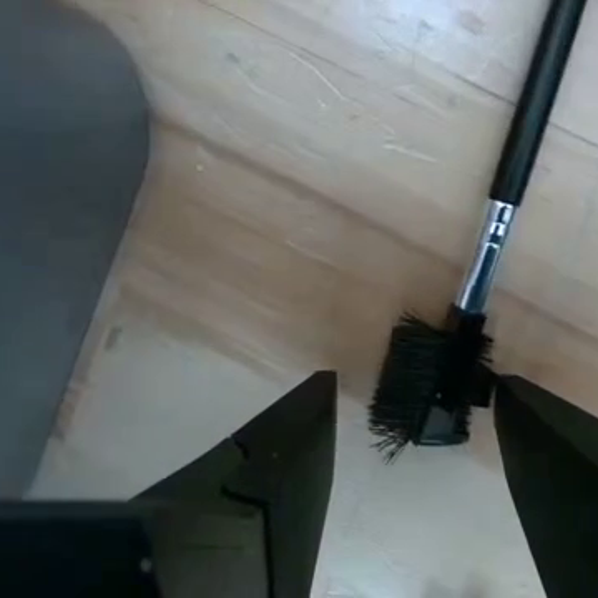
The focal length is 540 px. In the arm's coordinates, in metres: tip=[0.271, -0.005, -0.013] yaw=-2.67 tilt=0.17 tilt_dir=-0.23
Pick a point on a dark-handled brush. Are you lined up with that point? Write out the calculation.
Dark-handled brush: at (475, 308)
Spot straight below the gripper: (419, 393)
Error right in the image: about 0.010 m
Error up in the image: about 0.018 m
Image right, in the arm's axes = (cos(yaw), sin(yaw)) = (cos(-2.67), sin(-2.67)) = (-0.891, -0.454)
Image up, in the arm's axes = (-sin(yaw), cos(yaw)) = (0.454, -0.891)
Move = error right * image right + error up * image up = 0.010 * (-0.891, -0.454) + 0.018 * (0.454, -0.891) = (-0.001, -0.021) m
Goal = tip + move = (0.271, -0.005) + (-0.001, -0.021) = (0.270, -0.026) m
Length of the move = sqrt((-0.001)^2 + (-0.021)^2) = 0.021 m
Lined up (within 0.02 m)? 0.021 >= 0.02, so no
